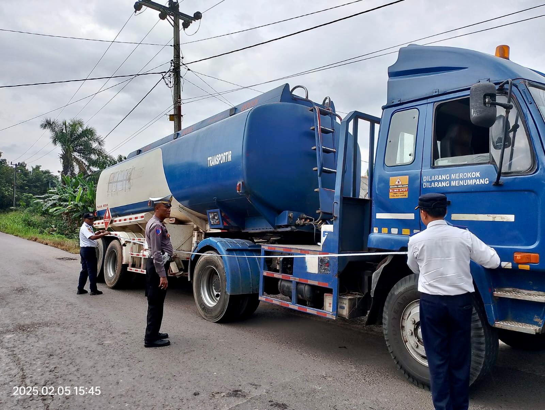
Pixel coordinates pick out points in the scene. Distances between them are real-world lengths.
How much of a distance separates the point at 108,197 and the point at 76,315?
203 inches

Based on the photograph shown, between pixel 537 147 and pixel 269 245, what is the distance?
3662mm

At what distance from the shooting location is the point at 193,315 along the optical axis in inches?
283

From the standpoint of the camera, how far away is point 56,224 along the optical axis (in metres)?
27.5

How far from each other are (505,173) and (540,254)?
28.3 inches

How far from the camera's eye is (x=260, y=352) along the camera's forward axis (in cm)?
513

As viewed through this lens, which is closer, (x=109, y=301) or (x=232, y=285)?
(x=232, y=285)

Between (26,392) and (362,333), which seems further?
(362,333)

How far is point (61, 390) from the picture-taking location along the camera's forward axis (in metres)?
3.94

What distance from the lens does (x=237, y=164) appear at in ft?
20.6

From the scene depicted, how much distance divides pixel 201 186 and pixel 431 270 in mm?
4774

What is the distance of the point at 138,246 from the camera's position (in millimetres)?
9438

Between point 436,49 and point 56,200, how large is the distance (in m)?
24.7

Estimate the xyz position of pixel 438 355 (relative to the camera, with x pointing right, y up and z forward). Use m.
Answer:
(1.25, -1.13, 3.19)

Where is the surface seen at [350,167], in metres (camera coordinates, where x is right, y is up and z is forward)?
(1.05, 0.50, 5.69)

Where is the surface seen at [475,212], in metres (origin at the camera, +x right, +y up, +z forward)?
(1.81, -0.07, 3.78)

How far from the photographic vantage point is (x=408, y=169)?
14.2ft

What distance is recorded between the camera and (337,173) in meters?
5.16

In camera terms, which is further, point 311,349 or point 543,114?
point 311,349

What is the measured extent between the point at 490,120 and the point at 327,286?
250cm

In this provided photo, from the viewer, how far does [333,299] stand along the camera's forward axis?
482cm

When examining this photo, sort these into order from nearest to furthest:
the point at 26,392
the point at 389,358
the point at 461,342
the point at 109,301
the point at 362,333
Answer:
the point at 461,342 → the point at 26,392 → the point at 389,358 → the point at 362,333 → the point at 109,301

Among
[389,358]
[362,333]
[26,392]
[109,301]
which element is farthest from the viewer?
[109,301]
